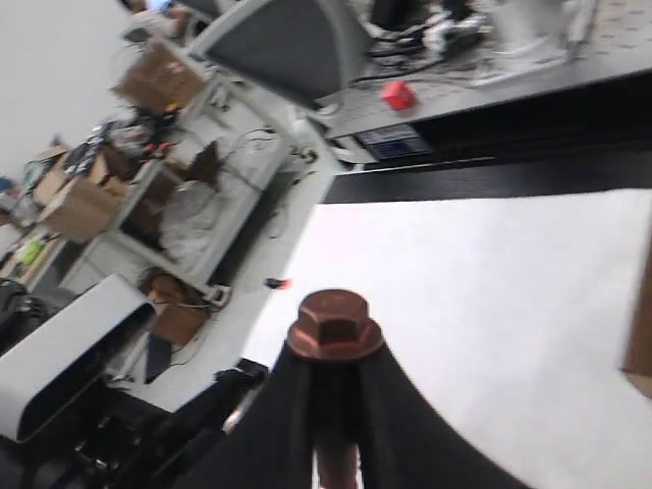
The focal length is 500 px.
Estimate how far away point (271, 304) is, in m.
0.673
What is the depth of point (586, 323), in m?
0.395
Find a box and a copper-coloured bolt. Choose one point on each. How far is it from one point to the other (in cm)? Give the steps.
Box: pixel (83, 209), depth ~ 212.9 cm
Copper-coloured bolt: pixel (333, 328), depth ~ 9.6 cm
Offset in the image plane ~ 104.5 cm
Depth offset = 212.9 - 9.6 = 203.3 cm
Straight-line distance = sqrt(offset in the image plane**2 + depth offset**2) = sqrt(104.5**2 + 203.3**2) = 228.6 cm
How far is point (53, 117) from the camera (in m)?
3.002
